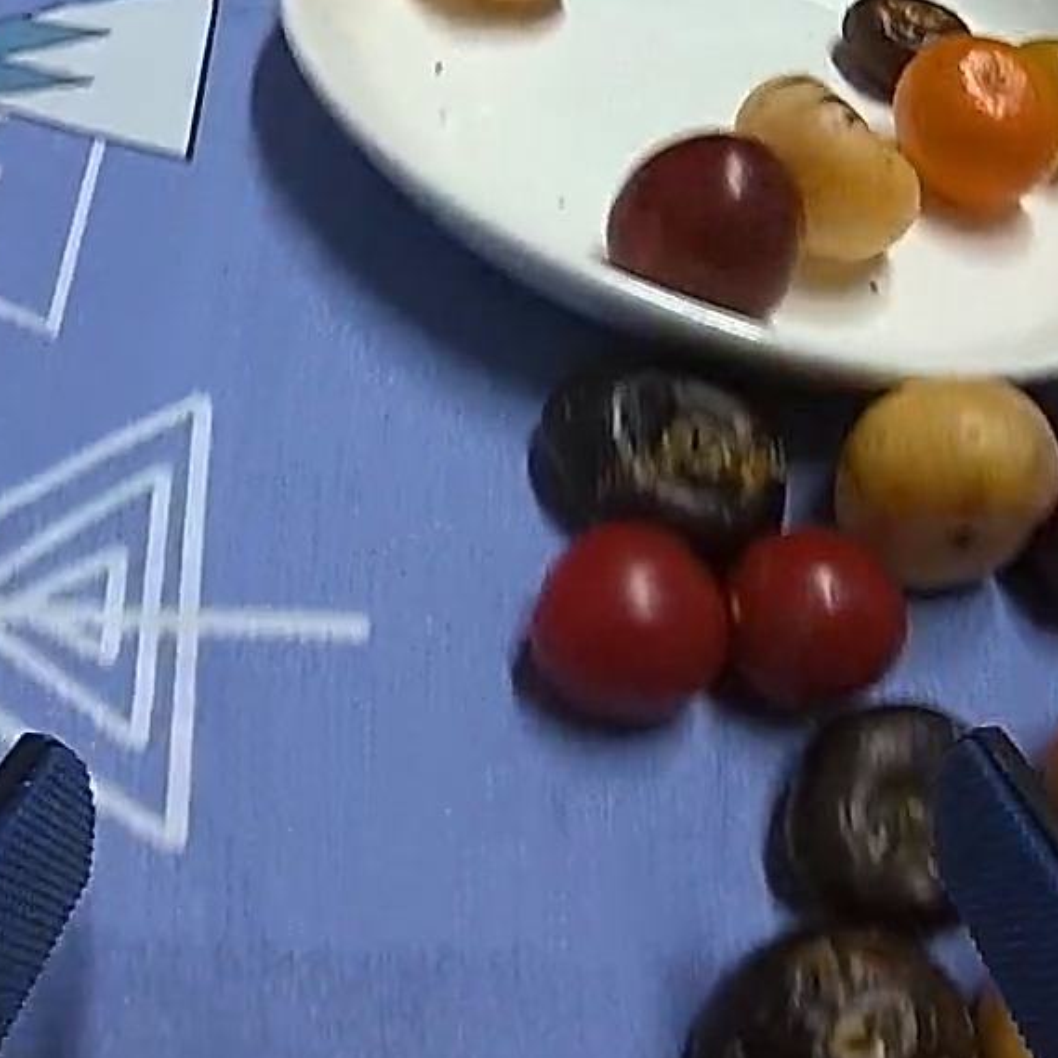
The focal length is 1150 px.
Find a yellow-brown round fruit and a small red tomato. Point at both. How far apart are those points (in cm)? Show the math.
Yellow-brown round fruit: at (951, 469), depth ~ 18.7 cm
Small red tomato: at (629, 621), depth ~ 17.4 cm
Offset across the image ~ 6.2 cm
Depth offset = 18.7 - 17.4 = 1.3 cm
Straight-line distance = sqrt(offset across the image**2 + depth offset**2) = sqrt(6.2**2 + 1.3**2) = 6.3 cm
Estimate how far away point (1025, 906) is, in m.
0.09
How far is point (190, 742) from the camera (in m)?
0.17
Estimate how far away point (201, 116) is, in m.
0.27
